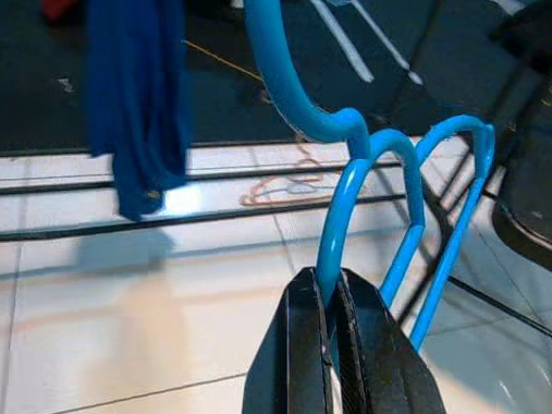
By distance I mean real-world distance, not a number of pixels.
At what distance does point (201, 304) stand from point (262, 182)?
0.390 metres

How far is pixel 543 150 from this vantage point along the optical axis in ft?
2.586

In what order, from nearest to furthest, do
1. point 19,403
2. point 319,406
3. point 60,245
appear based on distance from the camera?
point 319,406 → point 19,403 → point 60,245

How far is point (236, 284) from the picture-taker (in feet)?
3.043

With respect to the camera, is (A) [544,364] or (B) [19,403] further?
(A) [544,364]

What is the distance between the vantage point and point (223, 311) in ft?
2.897

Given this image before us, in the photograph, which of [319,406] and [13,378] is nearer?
[319,406]

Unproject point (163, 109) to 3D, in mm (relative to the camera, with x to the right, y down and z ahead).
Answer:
(-158, -137, 629)

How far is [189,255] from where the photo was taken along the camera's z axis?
95.5 centimetres

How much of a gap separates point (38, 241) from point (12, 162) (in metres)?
0.248

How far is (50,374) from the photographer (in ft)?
2.470

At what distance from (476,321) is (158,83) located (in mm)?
836

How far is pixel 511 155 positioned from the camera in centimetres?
76.2

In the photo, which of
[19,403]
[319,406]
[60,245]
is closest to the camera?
[319,406]

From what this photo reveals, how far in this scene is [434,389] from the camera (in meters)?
0.074

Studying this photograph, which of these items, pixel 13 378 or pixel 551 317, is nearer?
pixel 13 378

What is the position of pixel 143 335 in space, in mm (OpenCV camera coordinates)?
(-249, 240, 824)

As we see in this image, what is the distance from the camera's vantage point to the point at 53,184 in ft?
3.354

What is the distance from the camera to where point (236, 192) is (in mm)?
1110

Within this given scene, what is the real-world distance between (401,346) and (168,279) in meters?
0.872

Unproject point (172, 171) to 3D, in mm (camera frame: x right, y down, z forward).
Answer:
(-168, -57, 721)

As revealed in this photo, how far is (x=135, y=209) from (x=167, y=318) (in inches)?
9.02

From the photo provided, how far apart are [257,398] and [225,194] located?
103.4 centimetres
